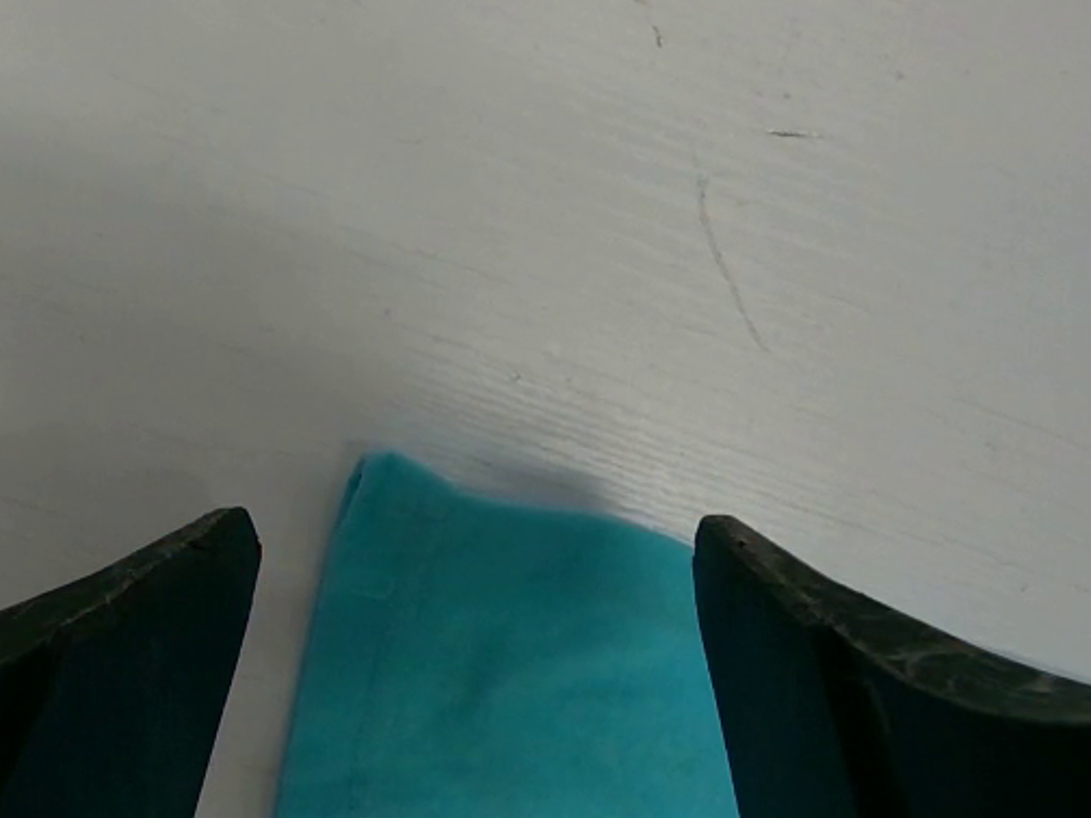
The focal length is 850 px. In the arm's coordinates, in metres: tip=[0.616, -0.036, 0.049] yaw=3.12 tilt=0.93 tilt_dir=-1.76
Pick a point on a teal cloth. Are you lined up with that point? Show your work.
Teal cloth: at (505, 773)
Where the gripper would land if lowered vertically: (449, 521)
Error right in the image: about 0.013 m
Error up in the image: about -0.054 m
Image right, in the arm's axes = (cos(yaw), sin(yaw)) = (cos(3.12), sin(3.12)) = (-1.000, 0.022)
Image up, in the arm's axes = (-sin(yaw), cos(yaw)) = (-0.022, -1.000)
Move = error right * image right + error up * image up = 0.013 * (-1.000, 0.022) + (-0.054) * (-0.022, -1.000) = (-0.012, 0.054) m
Target = tip + move = (0.616, -0.036) + (-0.012, 0.054) = (0.604, 0.018) m
Length of the move = sqrt((-0.012)^2 + 0.054^2) = 0.055 m
Lined up (within 0.02 m)? 0.055 >= 0.02, so no
